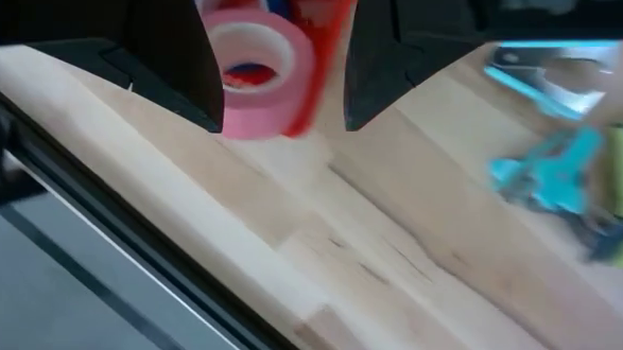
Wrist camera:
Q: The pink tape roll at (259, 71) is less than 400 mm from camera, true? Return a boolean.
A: True
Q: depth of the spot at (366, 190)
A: 230 mm
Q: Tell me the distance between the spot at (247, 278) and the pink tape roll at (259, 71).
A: 158 mm
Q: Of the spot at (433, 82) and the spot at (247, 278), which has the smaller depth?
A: The spot at (433, 82)
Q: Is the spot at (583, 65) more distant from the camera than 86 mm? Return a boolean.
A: True
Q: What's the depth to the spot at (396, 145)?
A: 219 mm
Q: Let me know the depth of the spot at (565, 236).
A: 216 mm
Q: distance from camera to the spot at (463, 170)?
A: 216 mm
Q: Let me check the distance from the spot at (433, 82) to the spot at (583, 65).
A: 79 mm
